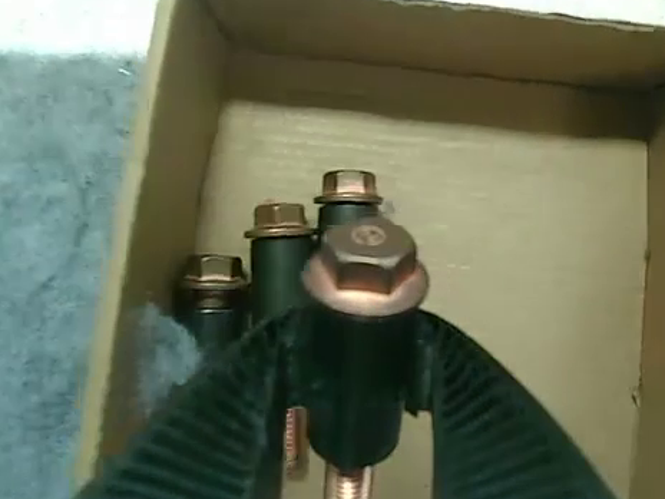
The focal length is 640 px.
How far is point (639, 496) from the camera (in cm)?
19.3
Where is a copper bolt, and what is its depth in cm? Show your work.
Location: (344, 184)
Endpoints: (323, 186), (376, 187)
Size in pixels = sqrt((376 - 323)**2 + (187 - 186)**2) = 53 px
Real size ~ 1.5 cm
Distance = focal length * real size / size in pixels = 640 * 1.5 / 53 = 18.1 cm
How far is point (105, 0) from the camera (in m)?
0.208
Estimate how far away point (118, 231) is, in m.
0.146
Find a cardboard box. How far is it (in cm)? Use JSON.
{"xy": [568, 162], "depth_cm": 20.9}
